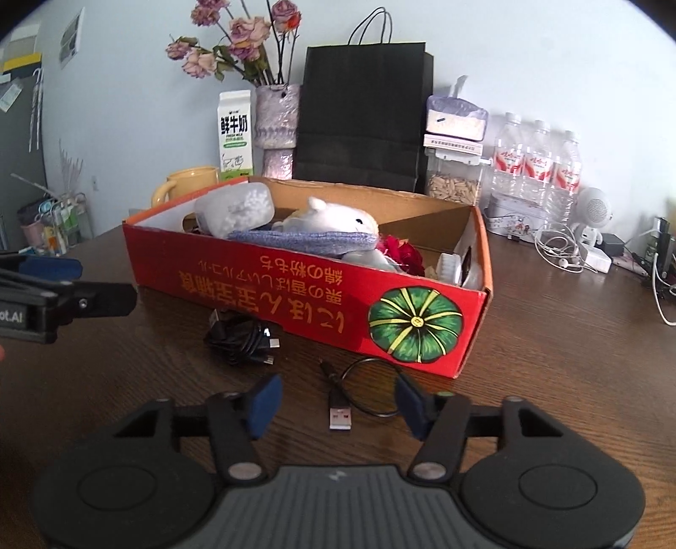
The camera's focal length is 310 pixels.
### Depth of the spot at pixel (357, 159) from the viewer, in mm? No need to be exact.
about 556 mm

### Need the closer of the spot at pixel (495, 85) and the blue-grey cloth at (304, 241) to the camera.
the blue-grey cloth at (304, 241)

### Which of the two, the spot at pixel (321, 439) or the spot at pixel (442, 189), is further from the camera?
the spot at pixel (442, 189)

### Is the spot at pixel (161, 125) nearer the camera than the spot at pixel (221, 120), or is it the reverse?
the spot at pixel (221, 120)

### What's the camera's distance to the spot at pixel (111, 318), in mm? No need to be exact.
about 240 mm

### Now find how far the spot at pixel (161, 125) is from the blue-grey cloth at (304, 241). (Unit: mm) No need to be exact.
about 1065 mm

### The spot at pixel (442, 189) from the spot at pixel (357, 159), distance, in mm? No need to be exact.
about 172 mm

